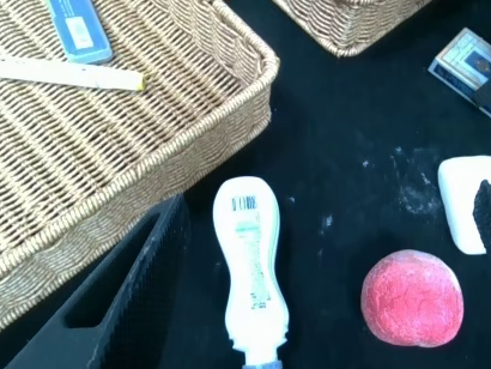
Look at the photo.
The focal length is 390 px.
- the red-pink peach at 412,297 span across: 6.7 centimeters
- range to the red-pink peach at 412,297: 24.3 centimeters
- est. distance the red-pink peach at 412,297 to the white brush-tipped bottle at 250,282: 10.5 centimeters
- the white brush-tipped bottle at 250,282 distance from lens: 26.0 centimeters
